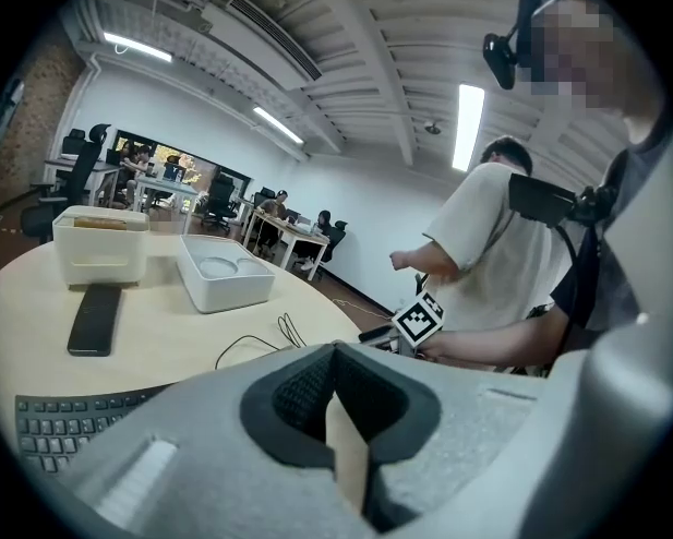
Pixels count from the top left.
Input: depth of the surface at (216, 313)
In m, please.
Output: Approximately 0.308 m.
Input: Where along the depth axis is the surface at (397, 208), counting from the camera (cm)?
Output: Looks like 272.2 cm.
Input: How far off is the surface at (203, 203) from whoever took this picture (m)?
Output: It's about 3.036 m away.
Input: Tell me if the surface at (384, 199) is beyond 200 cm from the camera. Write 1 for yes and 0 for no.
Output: 1
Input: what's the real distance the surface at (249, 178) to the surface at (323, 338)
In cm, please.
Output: Roughly 497.7 cm in a straight line.
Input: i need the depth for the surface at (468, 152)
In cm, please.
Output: Somewhere near 118.3 cm.
